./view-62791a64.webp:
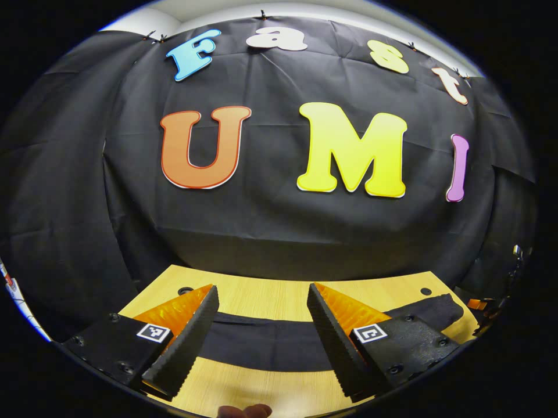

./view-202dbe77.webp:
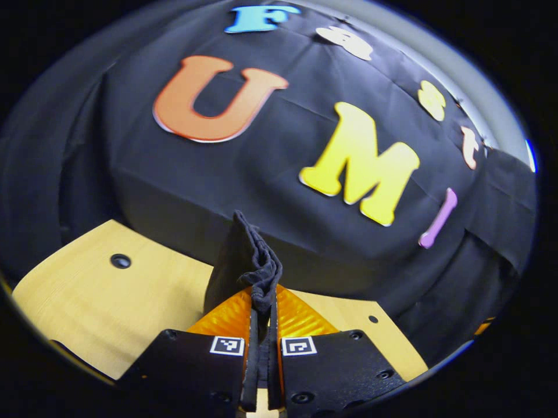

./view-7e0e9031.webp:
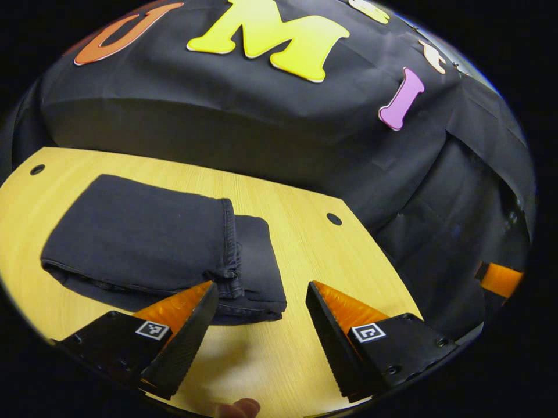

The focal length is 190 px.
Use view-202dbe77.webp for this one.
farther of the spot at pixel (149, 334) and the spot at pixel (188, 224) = The spot at pixel (188, 224)
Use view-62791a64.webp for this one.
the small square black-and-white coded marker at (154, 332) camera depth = 0.053 m
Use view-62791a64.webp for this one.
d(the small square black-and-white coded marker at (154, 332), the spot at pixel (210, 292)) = 0.067 m
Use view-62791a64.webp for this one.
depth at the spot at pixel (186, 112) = 0.452 m
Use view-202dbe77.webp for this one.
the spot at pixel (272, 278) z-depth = 0.126 m
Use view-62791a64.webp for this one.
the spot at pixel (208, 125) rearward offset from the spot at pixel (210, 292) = 0.337 m
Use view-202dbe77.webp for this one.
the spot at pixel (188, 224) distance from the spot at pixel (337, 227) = 0.364 m
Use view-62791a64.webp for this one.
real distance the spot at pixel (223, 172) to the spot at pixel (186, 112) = 0.269 m
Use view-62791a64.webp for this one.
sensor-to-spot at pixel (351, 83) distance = 0.397 m
